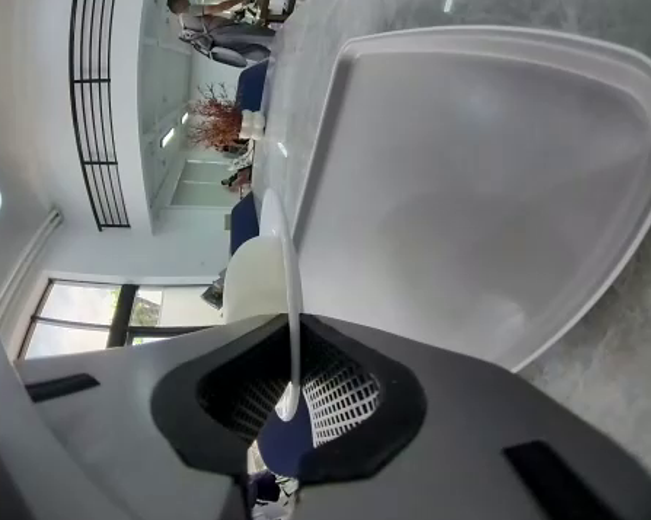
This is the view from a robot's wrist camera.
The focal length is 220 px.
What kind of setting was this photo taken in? A bright indoor hall with a balcony railing
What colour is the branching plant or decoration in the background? Reddish orange
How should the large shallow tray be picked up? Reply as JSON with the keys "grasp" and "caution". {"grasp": "hold it by its raised rim", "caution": "keep it level so that nothing on it slides off"}
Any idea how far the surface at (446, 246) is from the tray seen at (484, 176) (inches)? 1.8
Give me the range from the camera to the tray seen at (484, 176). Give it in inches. 4.1
